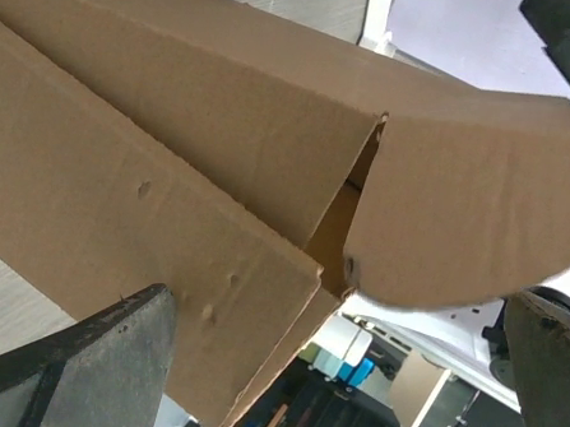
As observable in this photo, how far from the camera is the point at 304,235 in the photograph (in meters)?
0.135

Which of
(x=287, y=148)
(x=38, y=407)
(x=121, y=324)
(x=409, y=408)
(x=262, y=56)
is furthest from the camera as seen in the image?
(x=409, y=408)

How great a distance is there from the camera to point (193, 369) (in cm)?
14.9

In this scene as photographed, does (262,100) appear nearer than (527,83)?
Yes

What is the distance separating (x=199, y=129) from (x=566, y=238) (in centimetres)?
9.2

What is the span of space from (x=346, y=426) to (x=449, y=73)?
13.151ft

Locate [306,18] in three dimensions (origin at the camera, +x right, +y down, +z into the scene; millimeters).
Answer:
(22, -189, 535)

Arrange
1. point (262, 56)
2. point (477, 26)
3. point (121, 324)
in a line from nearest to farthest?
point (121, 324), point (262, 56), point (477, 26)

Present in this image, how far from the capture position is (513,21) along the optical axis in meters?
0.733

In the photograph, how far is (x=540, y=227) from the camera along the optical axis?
0.117 meters

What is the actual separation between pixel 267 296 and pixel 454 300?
4.5 centimetres

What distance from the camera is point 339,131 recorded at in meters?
0.128

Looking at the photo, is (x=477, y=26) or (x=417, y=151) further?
(x=477, y=26)

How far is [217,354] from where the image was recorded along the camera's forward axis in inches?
5.72

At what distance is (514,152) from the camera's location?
0.391ft

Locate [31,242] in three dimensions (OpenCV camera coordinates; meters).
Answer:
(-0.071, 0.008, 0.165)

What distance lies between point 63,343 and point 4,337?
1.072ft

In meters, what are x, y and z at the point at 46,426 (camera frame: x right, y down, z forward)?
(-0.032, 0.029, 0.077)

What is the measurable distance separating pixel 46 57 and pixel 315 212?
86 millimetres

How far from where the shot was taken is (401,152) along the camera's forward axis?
0.409 feet

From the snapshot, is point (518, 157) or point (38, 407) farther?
point (518, 157)

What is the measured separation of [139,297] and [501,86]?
771 millimetres

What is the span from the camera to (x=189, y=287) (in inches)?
5.72
